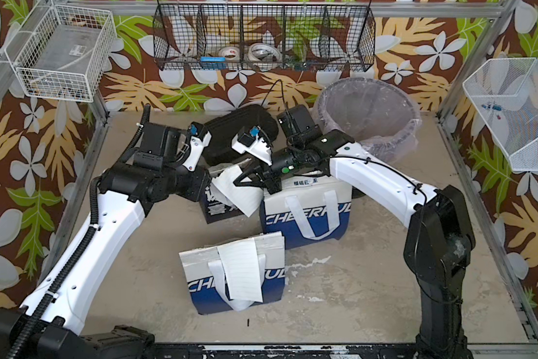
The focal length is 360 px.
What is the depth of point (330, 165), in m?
0.648
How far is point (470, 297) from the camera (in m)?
0.855
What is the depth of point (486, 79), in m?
1.059
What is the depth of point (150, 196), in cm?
53.7
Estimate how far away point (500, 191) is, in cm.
98.8
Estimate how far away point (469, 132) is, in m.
1.137
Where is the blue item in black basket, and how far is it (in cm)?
(207, 62), 91.0 cm
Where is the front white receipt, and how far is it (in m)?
(240, 260), 0.678 m
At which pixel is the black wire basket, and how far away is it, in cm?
(202, 29), 98.1 cm
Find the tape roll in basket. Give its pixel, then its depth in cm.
(264, 55), 99.2 cm
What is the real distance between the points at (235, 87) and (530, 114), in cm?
81.0
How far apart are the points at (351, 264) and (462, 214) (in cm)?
42.6
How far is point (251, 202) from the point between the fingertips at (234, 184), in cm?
6.1
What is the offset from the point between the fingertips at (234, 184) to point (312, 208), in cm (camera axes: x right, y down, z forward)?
17.5, 5.1, -1.7
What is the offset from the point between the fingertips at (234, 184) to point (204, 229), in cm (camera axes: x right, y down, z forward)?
-8.8, 13.6, 15.0
